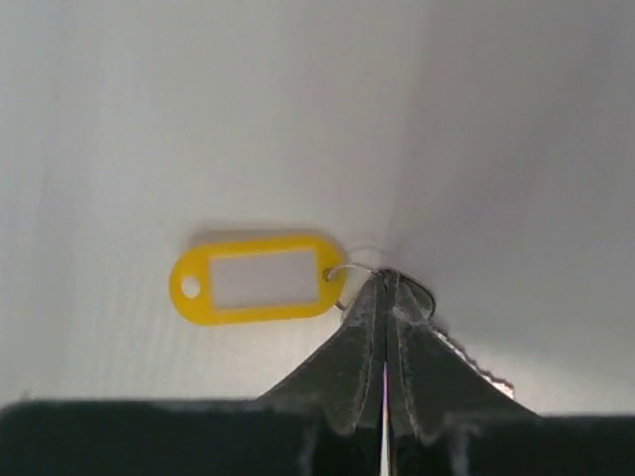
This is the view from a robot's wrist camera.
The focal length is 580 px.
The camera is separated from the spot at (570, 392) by 14.8 centimetres.
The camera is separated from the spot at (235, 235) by 16.6 centimetres.
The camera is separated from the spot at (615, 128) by 13.0 centimetres.
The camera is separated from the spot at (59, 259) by 18.6 centimetres.
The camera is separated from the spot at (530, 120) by 13.5 centimetres.
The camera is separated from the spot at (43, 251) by 18.7 centimetres.
